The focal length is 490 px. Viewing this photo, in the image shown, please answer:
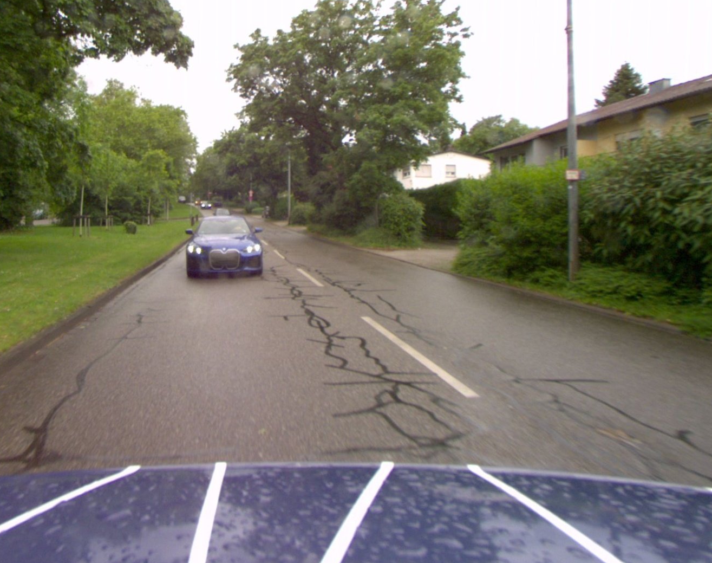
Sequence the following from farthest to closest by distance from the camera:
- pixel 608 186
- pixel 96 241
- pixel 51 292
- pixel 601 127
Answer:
1. pixel 601 127
2. pixel 96 241
3. pixel 608 186
4. pixel 51 292

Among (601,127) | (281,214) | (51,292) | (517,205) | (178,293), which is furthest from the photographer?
(281,214)

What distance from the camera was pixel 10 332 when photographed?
5.58 metres

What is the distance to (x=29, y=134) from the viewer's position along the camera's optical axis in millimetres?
14842

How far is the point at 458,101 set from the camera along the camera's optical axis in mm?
24494

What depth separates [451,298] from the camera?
10.5 m

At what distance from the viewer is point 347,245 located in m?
24.0

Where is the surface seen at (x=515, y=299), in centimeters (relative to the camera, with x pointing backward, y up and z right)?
(-1137, -30, 299)

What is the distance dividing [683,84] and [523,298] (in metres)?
31.2

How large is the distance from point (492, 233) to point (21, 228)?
26.9m

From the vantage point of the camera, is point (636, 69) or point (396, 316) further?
point (636, 69)

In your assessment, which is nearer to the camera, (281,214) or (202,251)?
(202,251)

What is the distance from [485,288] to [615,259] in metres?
2.90

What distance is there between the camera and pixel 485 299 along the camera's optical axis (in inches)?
423

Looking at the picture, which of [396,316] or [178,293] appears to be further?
[178,293]

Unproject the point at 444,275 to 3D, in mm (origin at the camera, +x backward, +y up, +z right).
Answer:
(-14543, 228, 2140)

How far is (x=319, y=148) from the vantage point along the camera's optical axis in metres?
35.5

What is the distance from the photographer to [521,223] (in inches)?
450

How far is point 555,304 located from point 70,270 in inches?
417

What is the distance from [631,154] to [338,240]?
16523 millimetres

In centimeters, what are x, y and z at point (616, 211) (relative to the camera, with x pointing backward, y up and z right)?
(-950, 123, 406)

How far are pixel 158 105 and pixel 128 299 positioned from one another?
6393 cm

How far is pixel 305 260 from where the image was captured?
16382 mm
